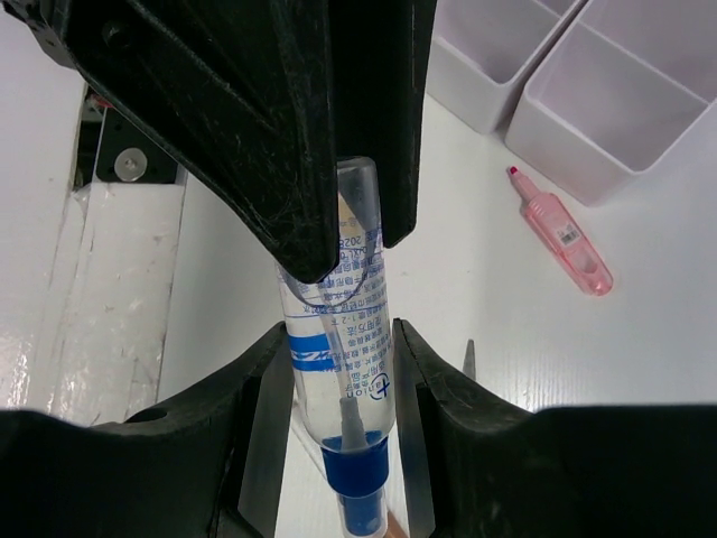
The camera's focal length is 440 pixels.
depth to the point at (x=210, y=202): 37 centimeters.
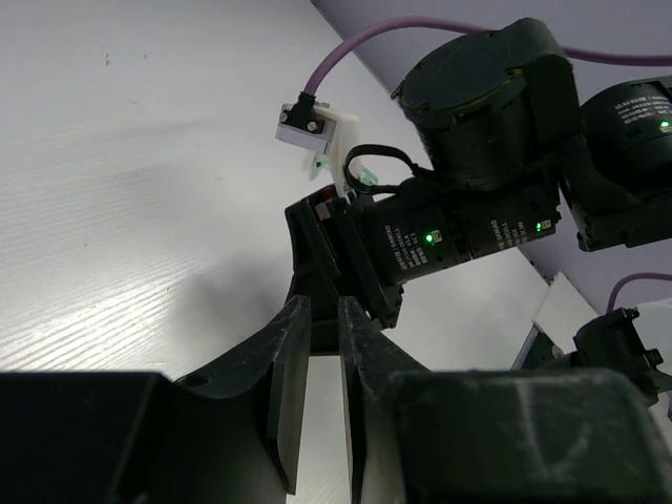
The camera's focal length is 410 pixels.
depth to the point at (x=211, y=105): 44 centimeters.
